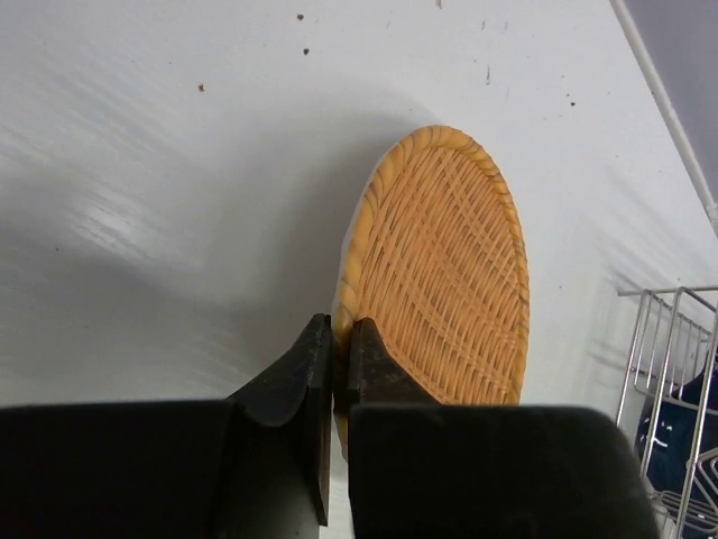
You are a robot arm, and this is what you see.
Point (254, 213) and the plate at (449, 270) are 10 cm apart.
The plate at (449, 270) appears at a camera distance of 22 cm.
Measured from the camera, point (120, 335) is 15 cm away.
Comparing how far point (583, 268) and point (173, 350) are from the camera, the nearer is point (173, 350).
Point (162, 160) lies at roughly 15 cm from the camera.
